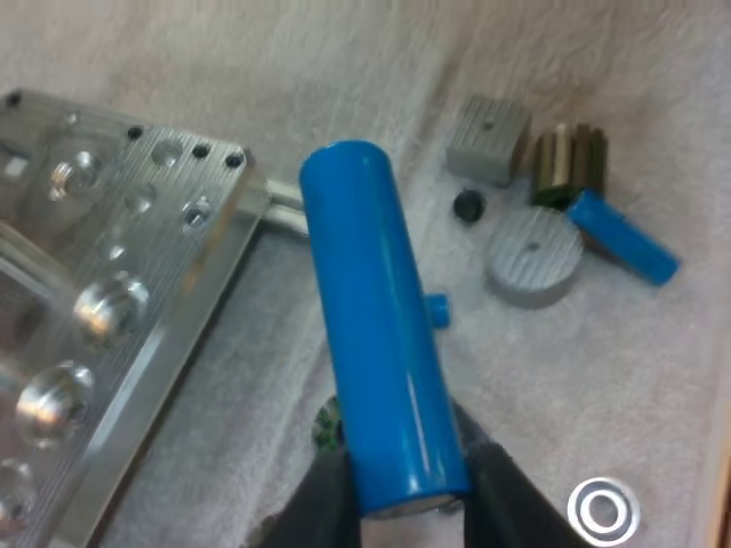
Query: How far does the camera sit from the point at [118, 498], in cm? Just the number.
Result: 37.0
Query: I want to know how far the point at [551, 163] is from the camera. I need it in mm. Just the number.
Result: 370
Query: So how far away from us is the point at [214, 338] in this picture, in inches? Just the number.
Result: 15.7
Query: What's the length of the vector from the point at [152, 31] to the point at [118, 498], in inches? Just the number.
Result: 12.9
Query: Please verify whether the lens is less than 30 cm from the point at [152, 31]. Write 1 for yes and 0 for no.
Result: 0
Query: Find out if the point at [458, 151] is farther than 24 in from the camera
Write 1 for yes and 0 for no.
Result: 0
